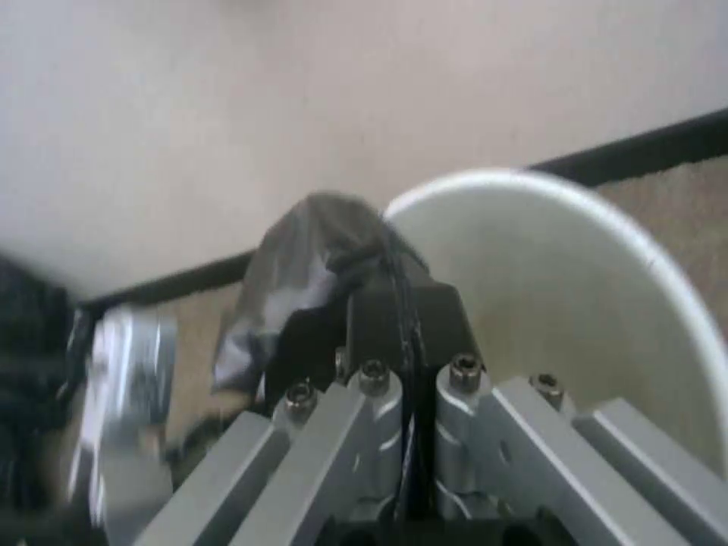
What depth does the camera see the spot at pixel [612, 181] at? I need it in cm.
I'd estimate 56.4 centimeters.
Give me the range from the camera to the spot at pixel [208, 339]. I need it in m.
Looks like 0.704 meters.
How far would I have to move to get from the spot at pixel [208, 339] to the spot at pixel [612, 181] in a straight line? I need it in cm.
Just about 72.1 centimeters.
